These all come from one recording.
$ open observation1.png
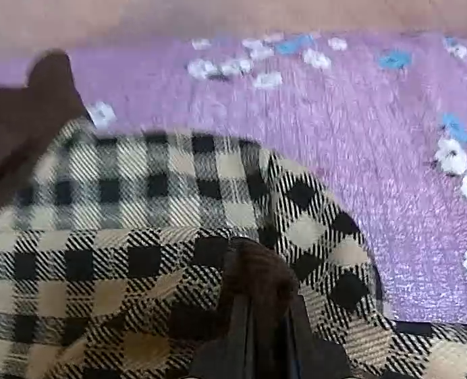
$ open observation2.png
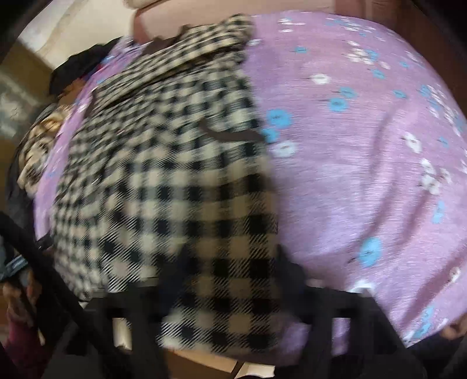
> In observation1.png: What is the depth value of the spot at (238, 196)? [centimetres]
19.9 cm
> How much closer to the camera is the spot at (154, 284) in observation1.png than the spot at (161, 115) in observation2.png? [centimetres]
6.4 cm
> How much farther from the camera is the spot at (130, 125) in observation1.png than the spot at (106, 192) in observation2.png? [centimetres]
10.9 cm
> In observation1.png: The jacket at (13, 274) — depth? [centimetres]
15.4 cm
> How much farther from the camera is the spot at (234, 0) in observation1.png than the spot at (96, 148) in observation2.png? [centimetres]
13.2 cm
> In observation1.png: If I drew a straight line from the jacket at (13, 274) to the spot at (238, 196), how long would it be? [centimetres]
11.0 cm
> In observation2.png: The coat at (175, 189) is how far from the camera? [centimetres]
14.4 cm
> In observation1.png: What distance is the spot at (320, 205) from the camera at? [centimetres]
17.3 cm
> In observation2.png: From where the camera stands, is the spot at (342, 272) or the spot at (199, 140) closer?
the spot at (342, 272)
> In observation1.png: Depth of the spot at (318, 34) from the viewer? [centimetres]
34.0 cm
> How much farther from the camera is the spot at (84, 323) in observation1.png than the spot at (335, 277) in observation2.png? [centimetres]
3.5 cm
